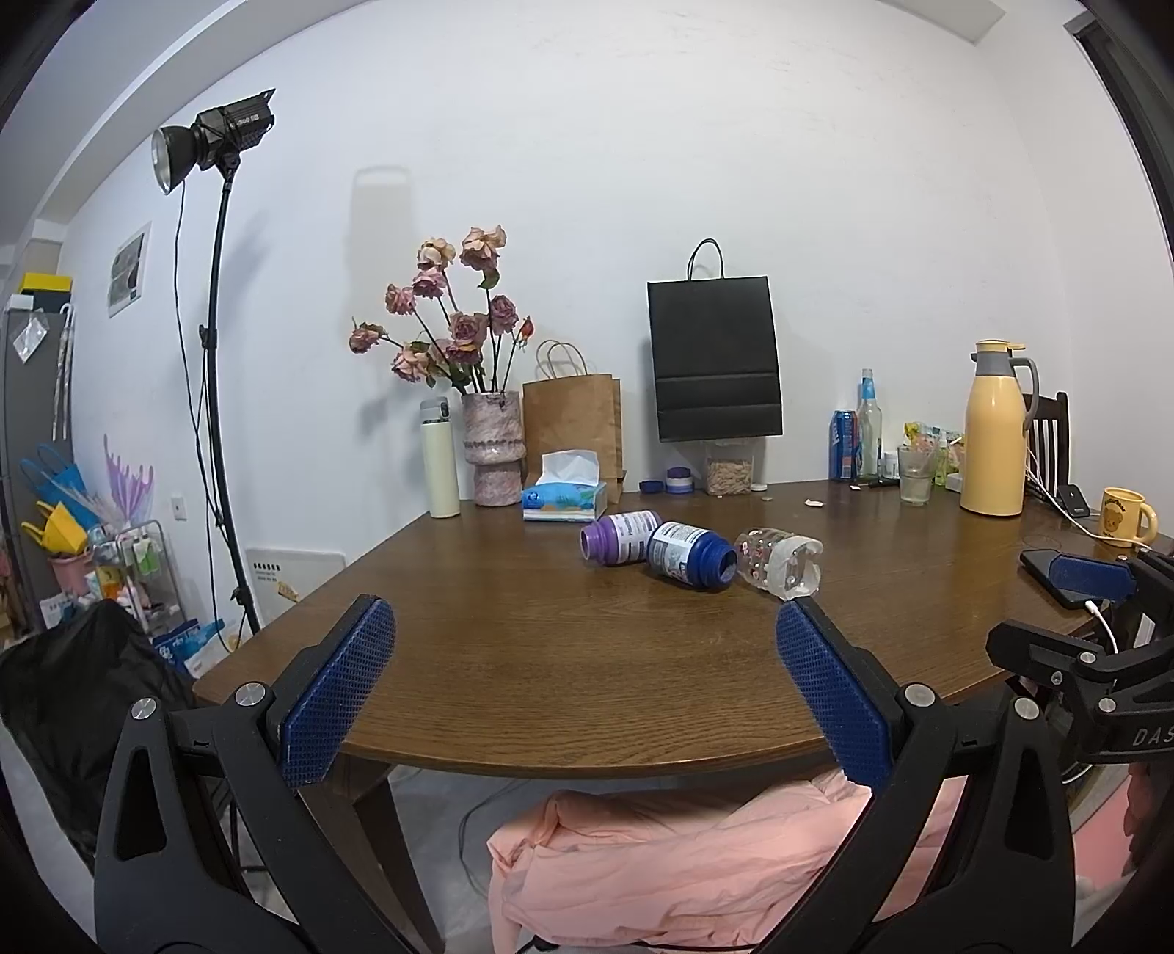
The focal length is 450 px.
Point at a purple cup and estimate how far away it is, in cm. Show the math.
Location: (619, 536)
Opposite edges: (617, 513), (623, 564)
Size in pixels = √((623 − 617)² + (564 − 513)²) = 51 px
Physical size ≈ 6.4 cm
Distance = focal length × physical size ÷ size in pixels = 450 × 6.4 ÷ 51 = 56.5 cm
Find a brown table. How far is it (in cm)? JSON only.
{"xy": [514, 661], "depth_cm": 35.9}
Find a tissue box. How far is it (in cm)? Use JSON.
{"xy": [566, 497], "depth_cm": 77.5}
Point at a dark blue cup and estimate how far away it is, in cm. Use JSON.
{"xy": [693, 555], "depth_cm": 46.4}
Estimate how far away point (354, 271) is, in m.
0.973
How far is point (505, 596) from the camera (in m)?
0.493
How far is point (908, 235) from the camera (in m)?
0.848
